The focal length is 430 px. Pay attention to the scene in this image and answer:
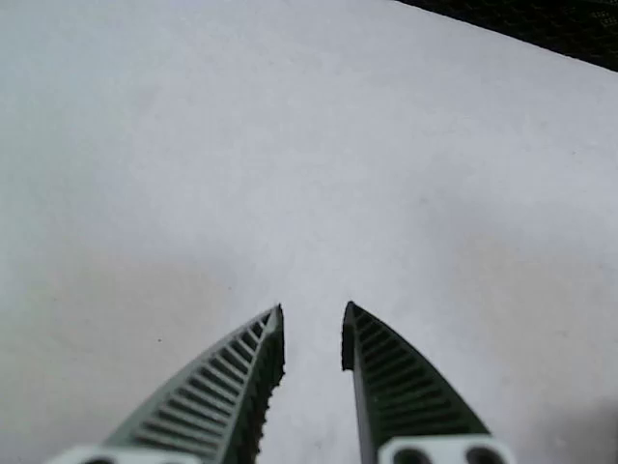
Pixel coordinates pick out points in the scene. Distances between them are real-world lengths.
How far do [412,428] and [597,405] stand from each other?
0.18m

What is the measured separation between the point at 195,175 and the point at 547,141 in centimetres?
22.0

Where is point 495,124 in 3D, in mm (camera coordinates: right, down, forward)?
(120, -71, 283)

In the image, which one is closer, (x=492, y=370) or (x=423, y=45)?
(x=492, y=370)

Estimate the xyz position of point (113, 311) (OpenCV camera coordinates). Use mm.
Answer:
(-91, 36, 204)

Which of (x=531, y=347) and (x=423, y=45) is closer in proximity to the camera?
(x=531, y=347)

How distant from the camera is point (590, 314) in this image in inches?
8.96

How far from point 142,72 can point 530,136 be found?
0.25 meters

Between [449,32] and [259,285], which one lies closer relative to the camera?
[259,285]

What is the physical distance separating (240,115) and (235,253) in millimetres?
92

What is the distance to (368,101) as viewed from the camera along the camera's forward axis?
281mm

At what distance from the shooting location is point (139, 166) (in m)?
0.24

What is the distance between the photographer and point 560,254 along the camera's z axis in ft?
0.80

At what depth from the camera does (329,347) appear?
0.21 meters

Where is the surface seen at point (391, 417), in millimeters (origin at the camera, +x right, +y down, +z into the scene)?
(16, 36, 85)

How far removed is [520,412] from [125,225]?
212 millimetres

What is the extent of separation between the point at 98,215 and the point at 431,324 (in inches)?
6.99

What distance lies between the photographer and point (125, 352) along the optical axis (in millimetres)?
196

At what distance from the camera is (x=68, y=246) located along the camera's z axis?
0.22 metres

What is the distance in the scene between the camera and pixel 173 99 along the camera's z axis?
0.871 ft

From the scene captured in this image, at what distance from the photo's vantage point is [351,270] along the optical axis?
0.23 metres
